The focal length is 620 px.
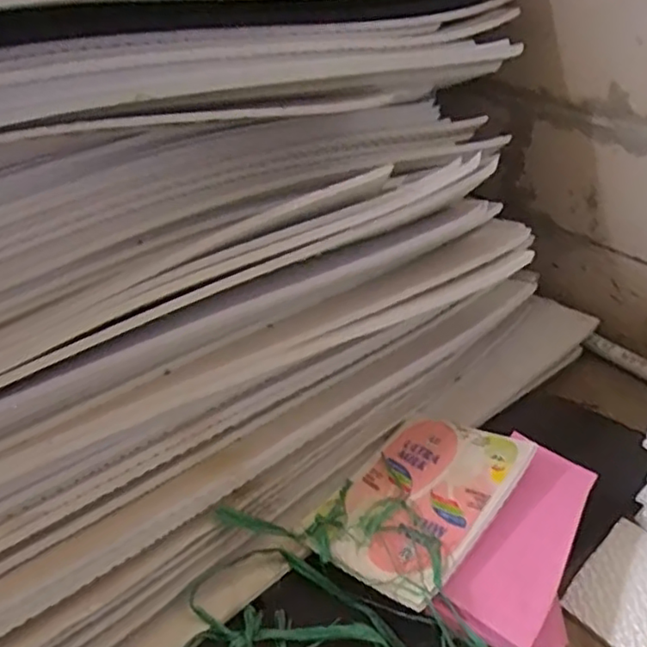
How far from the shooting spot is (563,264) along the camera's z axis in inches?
43.07

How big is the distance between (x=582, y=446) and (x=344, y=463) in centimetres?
36.0

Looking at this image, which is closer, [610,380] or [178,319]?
[178,319]

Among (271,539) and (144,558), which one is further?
(271,539)

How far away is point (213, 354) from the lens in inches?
31.12

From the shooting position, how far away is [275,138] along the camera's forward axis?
0.85 metres

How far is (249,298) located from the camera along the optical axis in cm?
77.1

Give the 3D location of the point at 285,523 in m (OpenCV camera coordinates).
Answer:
(-0.049, 0.255, 0.792)

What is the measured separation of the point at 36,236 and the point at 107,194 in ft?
0.32

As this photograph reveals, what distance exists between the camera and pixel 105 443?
2.300ft

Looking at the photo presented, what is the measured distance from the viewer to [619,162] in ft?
3.31

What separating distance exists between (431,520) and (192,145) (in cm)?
56.0

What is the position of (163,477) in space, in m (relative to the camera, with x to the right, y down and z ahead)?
(-0.191, 0.185, 0.743)

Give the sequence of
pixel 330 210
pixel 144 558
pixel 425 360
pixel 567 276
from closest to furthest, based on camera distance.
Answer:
pixel 144 558 → pixel 330 210 → pixel 425 360 → pixel 567 276

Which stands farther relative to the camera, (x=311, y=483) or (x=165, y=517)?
(x=311, y=483)

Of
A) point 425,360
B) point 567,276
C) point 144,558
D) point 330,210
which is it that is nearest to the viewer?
point 144,558

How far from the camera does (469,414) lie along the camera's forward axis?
0.98 meters

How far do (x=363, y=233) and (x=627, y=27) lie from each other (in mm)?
527

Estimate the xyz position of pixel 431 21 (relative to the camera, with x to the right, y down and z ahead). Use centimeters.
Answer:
(16.6, -46.5, 95.4)

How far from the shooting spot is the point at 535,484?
784mm

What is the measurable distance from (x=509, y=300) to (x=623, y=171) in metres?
0.28

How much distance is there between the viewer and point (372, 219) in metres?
0.80

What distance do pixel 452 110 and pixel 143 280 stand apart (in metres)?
0.65
